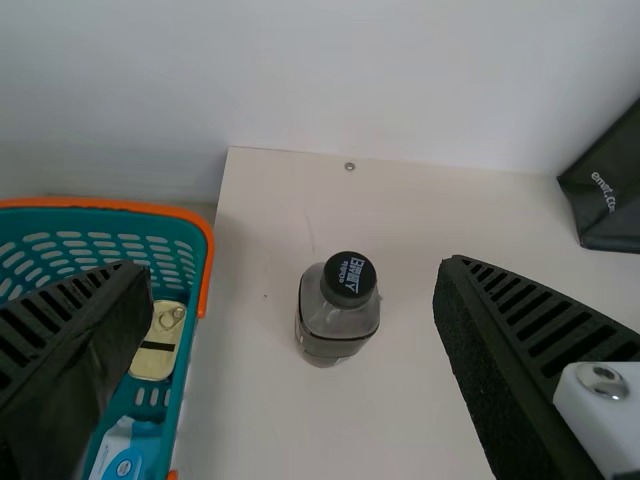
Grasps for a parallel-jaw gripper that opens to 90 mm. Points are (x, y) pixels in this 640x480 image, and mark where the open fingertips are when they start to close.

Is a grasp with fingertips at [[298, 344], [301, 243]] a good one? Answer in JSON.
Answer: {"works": false, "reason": "slips"}

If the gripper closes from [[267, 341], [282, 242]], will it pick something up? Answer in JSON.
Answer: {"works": false, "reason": "misses"}

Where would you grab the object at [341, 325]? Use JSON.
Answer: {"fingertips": [[323, 245], [386, 338]]}

